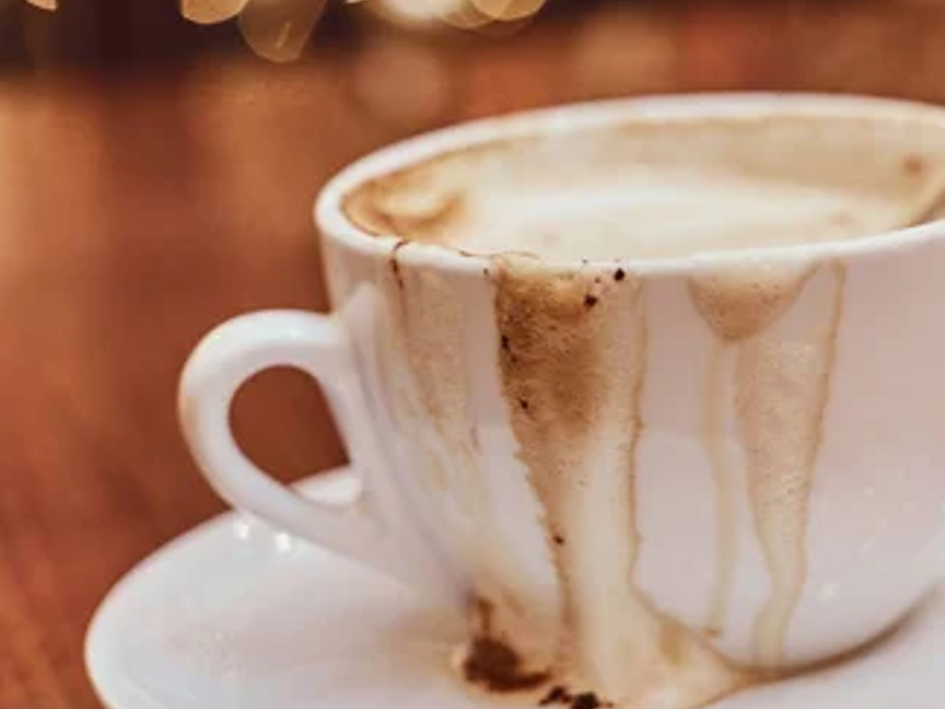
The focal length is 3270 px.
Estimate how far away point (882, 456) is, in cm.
43.2
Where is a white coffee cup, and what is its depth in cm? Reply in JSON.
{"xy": [698, 430], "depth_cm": 42.3}
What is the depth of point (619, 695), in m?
0.432
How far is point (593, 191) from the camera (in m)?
0.503
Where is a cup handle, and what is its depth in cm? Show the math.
Pixel: (234, 465)
Endpoints: (226, 322), (374, 567)
Apparent size = sqrt((374 - 226)^2 + (567 - 322)^2) = 286 px
Physical size ≈ 4.0 cm
Depth = focal length * physical size / apparent size = 3270 * 4.0 / 286 = 45.7 cm
